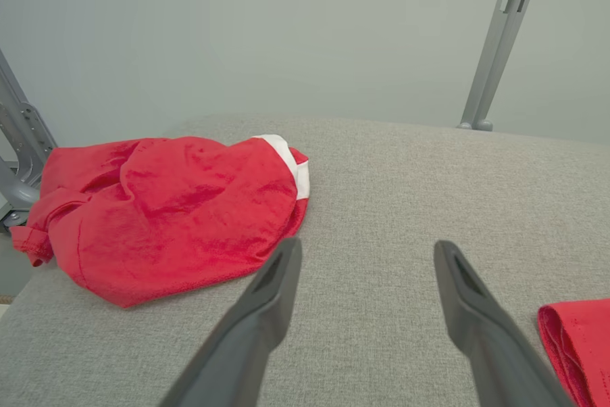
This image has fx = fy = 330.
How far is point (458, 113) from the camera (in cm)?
73.4
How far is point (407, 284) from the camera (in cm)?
25.3
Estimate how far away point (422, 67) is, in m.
0.659
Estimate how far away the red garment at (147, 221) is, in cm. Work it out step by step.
Physical span ≈ 23.3 cm
Edges: (13, 236), (306, 204)
Apparent span = √((306 − 13)² + (236 − 204)²) = 295 px
Depth = focal length × physical span ÷ apparent span = 330 × 23.3 ÷ 295 = 26.1 cm
